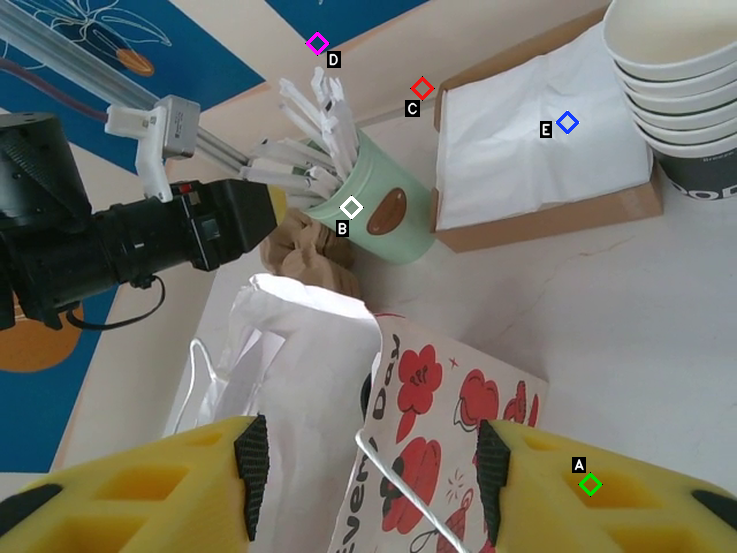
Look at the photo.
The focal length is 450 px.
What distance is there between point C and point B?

28.7 centimeters.

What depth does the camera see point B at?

46.3 centimeters.

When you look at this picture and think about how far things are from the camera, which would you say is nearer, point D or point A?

Point A.

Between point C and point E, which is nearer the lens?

Point E.

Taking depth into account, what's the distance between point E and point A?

43.4 centimeters.

